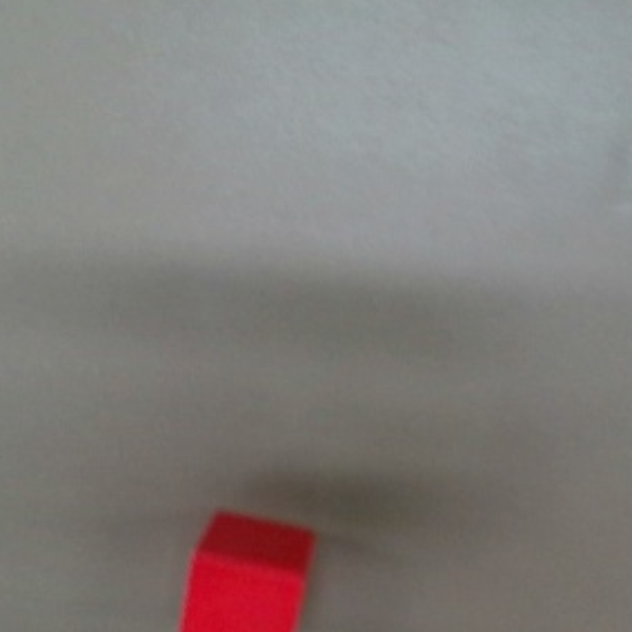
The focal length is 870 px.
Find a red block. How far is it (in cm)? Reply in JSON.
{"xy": [248, 561], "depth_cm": 37.5}
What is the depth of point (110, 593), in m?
0.431
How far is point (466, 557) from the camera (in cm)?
41.7
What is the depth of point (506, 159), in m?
0.364
